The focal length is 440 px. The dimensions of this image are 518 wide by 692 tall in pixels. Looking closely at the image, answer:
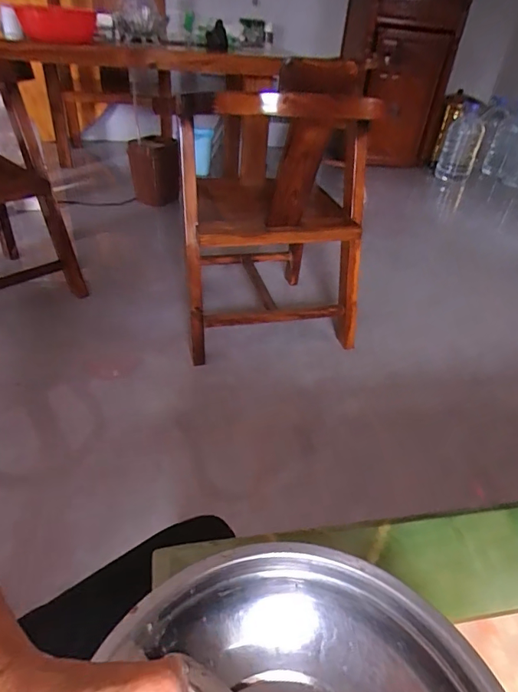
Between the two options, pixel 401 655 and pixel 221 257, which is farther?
pixel 221 257

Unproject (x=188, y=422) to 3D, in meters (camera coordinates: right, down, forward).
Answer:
(-0.201, 0.219, 1.272)

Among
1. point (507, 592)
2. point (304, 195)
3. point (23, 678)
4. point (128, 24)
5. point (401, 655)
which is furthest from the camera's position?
point (128, 24)

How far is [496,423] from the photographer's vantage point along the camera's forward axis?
1277 mm

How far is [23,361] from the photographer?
135.5 cm

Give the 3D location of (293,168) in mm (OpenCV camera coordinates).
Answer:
(83, -425, 1059)

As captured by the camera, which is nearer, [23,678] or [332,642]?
[23,678]

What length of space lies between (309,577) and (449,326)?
4.387 feet

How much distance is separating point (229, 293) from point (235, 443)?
0.784m

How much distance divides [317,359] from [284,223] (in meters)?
0.454

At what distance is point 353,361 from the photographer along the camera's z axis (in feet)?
4.752

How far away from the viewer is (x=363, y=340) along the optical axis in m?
1.530

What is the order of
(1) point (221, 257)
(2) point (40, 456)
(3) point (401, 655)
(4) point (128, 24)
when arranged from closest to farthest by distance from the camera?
(3) point (401, 655) < (2) point (40, 456) < (1) point (221, 257) < (4) point (128, 24)

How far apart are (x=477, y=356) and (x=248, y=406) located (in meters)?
0.789

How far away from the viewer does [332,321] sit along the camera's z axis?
4.742 ft

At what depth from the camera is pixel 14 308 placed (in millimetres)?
1588

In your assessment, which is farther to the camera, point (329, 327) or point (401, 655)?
point (329, 327)

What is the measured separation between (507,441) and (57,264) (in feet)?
4.969

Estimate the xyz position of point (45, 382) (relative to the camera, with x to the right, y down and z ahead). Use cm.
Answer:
(-63.9, 10.9, 132.5)

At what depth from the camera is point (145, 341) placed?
1423 millimetres

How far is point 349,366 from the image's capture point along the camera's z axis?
1449 millimetres

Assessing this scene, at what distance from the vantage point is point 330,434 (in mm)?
1218

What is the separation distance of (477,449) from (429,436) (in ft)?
0.442
